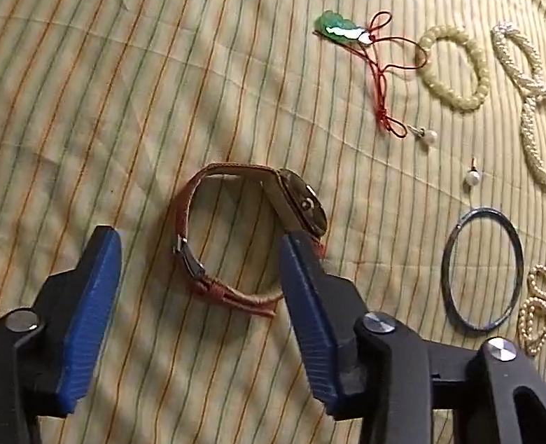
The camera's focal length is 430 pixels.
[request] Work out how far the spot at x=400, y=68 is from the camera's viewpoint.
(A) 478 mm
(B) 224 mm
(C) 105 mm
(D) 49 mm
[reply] (B)
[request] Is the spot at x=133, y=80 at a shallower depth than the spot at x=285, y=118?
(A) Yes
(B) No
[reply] (A)
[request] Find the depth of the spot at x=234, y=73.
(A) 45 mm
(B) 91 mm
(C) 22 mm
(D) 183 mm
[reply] (D)
